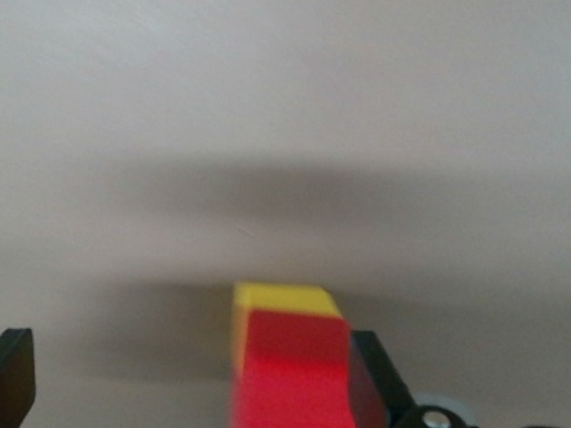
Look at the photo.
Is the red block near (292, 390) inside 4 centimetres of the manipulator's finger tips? No.
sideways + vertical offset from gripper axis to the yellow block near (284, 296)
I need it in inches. 1.6 inches right / 1.3 inches down.
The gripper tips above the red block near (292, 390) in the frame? Yes.
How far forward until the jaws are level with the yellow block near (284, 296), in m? 0.121 metres.
